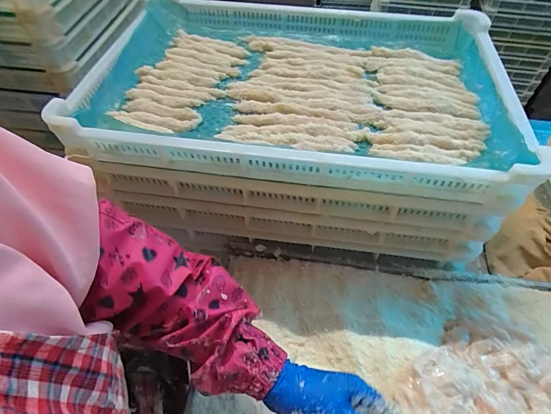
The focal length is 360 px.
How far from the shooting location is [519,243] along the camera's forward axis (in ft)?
1.95

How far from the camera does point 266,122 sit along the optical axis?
1.595ft

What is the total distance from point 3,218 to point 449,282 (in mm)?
547

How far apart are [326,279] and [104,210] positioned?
338 mm

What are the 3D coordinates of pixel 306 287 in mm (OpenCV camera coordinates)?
(47, 122, 540)

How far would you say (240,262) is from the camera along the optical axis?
0.58 m

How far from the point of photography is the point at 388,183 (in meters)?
0.43

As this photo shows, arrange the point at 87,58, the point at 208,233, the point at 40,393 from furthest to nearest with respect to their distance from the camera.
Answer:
the point at 87,58
the point at 208,233
the point at 40,393

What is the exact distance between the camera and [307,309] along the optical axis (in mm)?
519

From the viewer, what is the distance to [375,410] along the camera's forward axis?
321mm

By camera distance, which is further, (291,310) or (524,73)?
(524,73)

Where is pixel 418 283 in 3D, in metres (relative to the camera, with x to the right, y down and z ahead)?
(0.221, 0.118, 0.548)

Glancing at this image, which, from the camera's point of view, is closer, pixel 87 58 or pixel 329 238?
pixel 329 238

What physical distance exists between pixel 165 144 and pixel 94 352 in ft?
0.79

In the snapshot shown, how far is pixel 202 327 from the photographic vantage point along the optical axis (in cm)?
33.9

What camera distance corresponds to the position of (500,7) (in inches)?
58.49

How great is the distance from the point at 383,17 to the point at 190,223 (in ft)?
1.60

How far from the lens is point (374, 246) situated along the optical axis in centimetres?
52.4

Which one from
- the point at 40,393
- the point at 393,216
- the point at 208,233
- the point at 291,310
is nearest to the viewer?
the point at 40,393

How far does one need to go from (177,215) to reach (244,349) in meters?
0.27

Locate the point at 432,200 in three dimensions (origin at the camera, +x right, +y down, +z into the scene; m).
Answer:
(0.194, -0.008, 0.439)

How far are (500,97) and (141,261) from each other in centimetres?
50.5

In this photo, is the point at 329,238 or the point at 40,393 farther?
the point at 329,238
